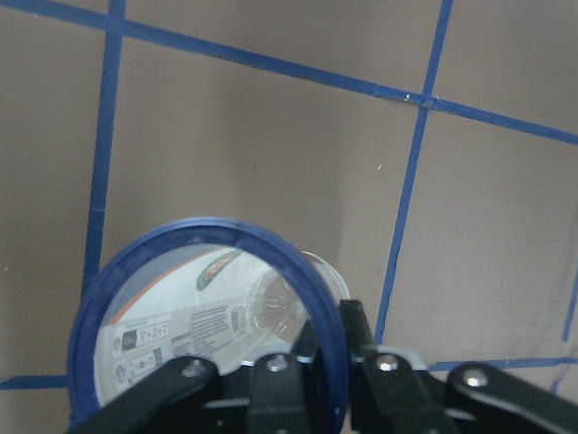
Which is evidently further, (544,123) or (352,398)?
(544,123)

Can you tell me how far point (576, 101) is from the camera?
1.513ft

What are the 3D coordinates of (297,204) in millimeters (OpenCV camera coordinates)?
(6, -10, 369)

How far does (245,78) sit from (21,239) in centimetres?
18.0

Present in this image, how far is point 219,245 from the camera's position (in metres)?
0.150

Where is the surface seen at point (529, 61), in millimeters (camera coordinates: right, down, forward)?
(220, -142, 428)

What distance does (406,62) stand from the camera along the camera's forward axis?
0.380 meters

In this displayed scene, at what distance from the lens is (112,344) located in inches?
6.72

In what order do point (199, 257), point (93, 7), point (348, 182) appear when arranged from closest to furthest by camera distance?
1. point (199, 257)
2. point (93, 7)
3. point (348, 182)

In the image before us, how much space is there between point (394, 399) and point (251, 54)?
0.928ft

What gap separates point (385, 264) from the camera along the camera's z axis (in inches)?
16.26

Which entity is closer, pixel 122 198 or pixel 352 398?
pixel 352 398

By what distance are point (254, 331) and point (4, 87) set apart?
20.7cm

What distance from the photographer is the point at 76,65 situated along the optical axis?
294 millimetres

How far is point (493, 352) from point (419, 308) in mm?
117

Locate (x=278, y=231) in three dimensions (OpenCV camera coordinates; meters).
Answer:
(-0.008, 0.011, 0.368)

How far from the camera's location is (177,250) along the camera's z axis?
0.515ft

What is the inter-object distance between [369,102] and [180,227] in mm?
264

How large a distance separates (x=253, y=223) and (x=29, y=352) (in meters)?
0.172

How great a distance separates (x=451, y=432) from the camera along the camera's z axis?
0.081 m

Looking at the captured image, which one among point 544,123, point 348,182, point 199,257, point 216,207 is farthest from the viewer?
point 544,123

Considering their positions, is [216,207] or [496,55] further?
[496,55]

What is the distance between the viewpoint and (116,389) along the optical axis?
166 mm
